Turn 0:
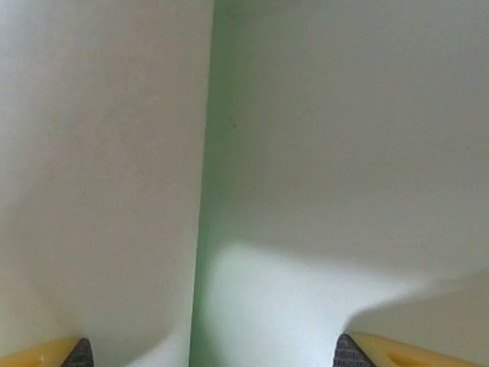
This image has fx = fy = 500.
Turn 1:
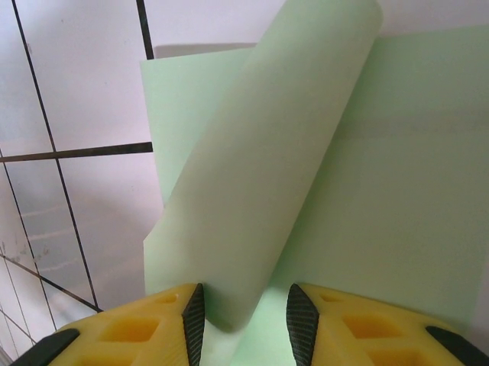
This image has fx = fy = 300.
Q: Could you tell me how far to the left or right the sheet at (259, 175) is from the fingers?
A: Right by 0.1 inches.
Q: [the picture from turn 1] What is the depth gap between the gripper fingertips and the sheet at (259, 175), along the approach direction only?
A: About 0.3 inches.
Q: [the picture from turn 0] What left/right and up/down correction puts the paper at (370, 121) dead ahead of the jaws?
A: Right by 0.9 inches, then up by 1.8 inches.
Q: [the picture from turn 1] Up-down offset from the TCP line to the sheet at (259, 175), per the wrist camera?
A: Up by 1.5 inches.
